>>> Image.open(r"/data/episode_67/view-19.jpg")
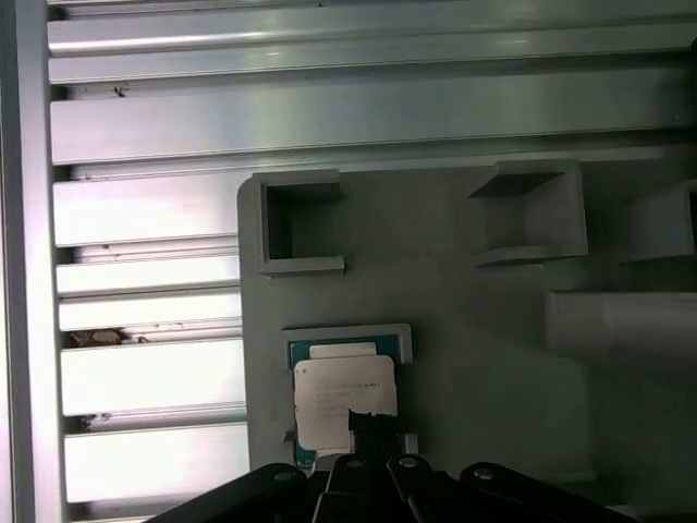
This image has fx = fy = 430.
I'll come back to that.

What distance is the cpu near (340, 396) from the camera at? The cpu near (340, 396) has a depth from the camera of 183 mm.
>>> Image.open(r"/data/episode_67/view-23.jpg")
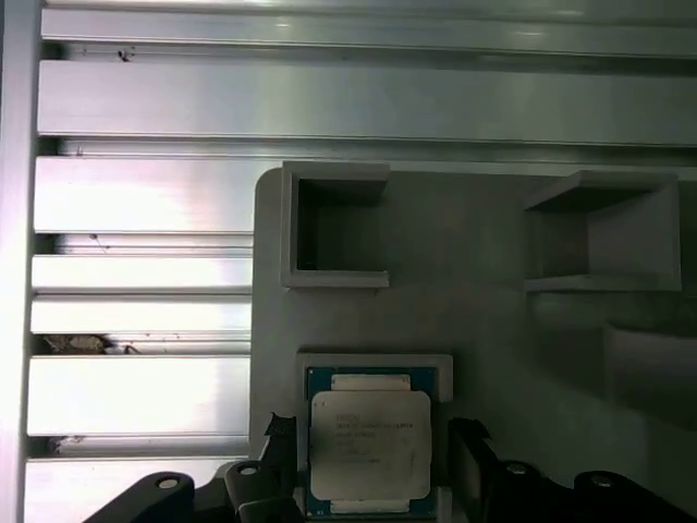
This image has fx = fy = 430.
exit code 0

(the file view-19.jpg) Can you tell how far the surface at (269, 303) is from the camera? The surface at (269, 303) is at a depth of 198 mm.
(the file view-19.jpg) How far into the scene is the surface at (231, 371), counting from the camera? From the lens, the surface at (231, 371) is about 202 mm away.
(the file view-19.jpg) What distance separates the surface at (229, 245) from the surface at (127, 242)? The distance separating the surface at (229, 245) and the surface at (127, 242) is roughly 48 mm.
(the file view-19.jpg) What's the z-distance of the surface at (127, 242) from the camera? The z-distance from the camera to the surface at (127, 242) is 204 mm.
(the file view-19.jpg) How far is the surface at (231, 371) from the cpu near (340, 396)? The real-world distance between the surface at (231, 371) and the cpu near (340, 396) is approximately 55 mm.
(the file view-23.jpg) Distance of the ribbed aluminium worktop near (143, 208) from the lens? The ribbed aluminium worktop near (143, 208) is at a depth of 172 mm.
